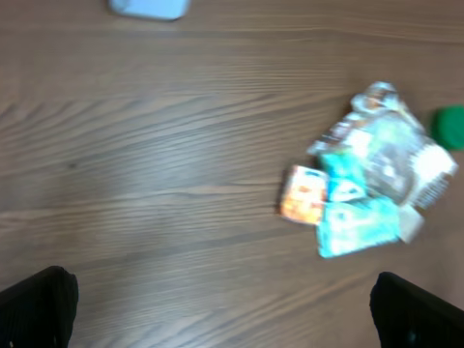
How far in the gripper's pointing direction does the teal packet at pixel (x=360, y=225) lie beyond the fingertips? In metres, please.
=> 0.304 metres
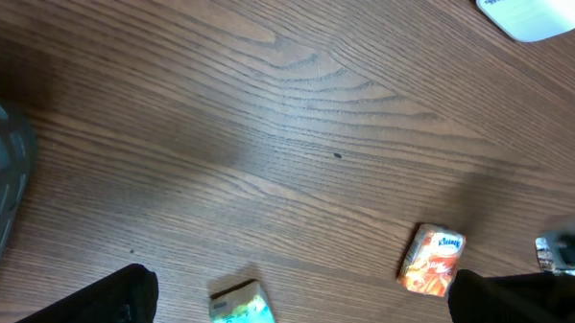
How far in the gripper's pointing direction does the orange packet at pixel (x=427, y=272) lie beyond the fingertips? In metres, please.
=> 0.184 metres
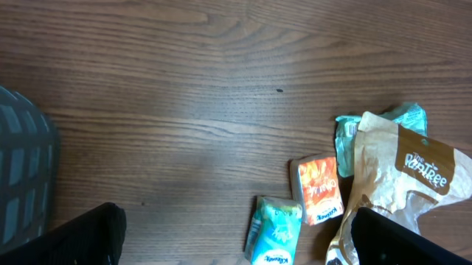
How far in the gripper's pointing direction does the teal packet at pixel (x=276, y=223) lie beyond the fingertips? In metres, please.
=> 0.117 metres
